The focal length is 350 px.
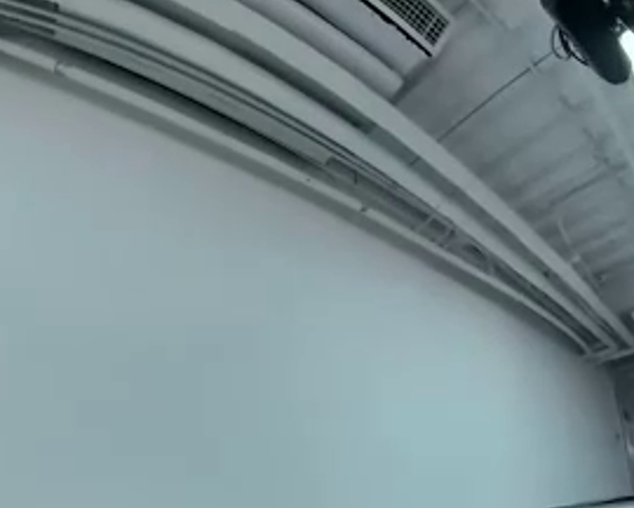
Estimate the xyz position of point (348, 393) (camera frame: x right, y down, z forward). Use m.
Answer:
(0.102, 0.507, 1.237)

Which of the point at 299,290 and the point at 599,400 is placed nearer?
the point at 299,290

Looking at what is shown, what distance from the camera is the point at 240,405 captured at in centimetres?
102.4

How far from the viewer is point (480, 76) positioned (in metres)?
1.553

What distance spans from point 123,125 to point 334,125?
804 millimetres

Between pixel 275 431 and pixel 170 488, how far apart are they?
353 millimetres

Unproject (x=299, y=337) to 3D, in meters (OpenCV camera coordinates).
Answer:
(-0.070, 0.293, 1.272)

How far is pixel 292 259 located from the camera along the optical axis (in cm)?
146.6

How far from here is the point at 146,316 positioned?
3.431 feet

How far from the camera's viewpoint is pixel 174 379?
0.978m

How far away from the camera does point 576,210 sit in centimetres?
199.9

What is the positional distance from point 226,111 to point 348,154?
0.549m

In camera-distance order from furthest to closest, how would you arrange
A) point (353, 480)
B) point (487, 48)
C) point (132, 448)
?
1. point (487, 48)
2. point (353, 480)
3. point (132, 448)

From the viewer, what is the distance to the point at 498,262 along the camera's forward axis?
2113 mm

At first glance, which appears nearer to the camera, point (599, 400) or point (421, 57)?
point (421, 57)

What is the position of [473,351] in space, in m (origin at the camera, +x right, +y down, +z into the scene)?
(0.860, 0.522, 1.790)

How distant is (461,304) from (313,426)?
4.205ft

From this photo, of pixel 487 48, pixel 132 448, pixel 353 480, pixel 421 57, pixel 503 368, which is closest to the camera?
pixel 132 448

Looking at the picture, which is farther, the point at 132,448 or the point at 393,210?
the point at 393,210

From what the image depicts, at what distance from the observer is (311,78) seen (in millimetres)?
1413

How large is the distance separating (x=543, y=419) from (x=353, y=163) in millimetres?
1979

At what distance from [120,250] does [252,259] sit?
446 mm

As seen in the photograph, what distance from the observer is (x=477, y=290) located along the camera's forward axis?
7.149 feet
